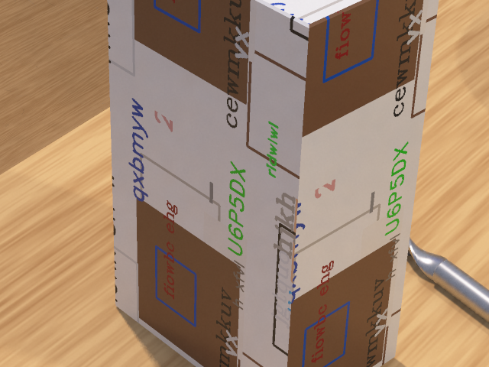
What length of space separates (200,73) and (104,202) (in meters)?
0.176

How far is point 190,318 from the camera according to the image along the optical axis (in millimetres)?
544

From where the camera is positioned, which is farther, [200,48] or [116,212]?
[116,212]

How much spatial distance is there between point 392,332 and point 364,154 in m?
0.099

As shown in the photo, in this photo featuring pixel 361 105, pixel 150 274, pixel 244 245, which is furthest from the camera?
pixel 150 274

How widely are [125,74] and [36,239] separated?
133 millimetres

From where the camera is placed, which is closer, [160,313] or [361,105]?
[361,105]

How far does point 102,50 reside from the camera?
2.281 metres

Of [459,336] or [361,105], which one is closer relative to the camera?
[361,105]

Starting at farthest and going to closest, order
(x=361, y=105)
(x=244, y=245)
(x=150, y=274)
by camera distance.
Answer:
(x=150, y=274) → (x=244, y=245) → (x=361, y=105)

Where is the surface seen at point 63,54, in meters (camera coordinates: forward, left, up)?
(2.267, 0.286, 0.204)

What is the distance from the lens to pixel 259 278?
500mm

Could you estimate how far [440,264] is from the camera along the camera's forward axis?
0.596 metres

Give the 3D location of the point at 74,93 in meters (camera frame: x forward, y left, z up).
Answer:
(2.174, 0.258, 0.136)

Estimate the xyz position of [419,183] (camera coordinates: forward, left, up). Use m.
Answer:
(0.662, -0.081, 0.000)

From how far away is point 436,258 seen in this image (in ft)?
1.976

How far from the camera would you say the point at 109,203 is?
64.1cm

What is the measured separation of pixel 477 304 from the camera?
58.0 centimetres

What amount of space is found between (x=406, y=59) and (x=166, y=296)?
0.141m

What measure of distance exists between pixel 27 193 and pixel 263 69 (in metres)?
0.223

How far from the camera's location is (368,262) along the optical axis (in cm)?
51.6

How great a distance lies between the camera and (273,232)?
19.02 inches

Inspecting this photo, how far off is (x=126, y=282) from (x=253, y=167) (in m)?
0.114
